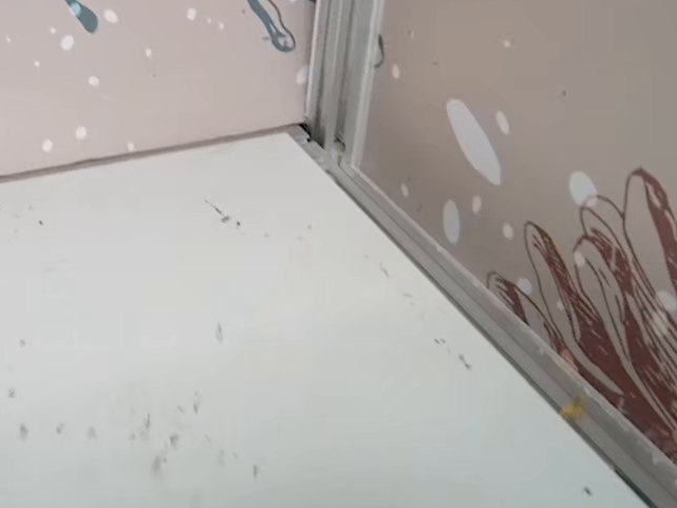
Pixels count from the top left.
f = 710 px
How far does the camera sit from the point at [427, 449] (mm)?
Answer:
Its depth is about 376mm.
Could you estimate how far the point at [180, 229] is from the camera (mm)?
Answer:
The camera is 483mm from the point at [180, 229].
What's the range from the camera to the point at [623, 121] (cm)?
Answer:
44.9cm.
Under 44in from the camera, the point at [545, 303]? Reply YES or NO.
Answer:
YES.
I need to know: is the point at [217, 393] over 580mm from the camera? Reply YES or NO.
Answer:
NO.
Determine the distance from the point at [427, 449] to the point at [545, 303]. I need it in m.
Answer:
Somewhere around 0.182m.
